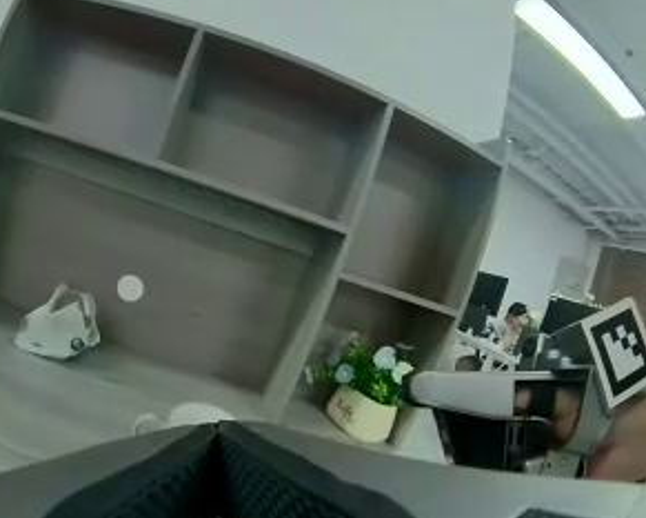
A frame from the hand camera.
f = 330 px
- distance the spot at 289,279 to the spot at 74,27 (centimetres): 63.4
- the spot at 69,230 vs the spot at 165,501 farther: spot at 69,230
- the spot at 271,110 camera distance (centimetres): 58.4
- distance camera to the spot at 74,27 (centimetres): 41.7
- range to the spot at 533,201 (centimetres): 466.3
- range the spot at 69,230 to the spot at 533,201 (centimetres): 549.6
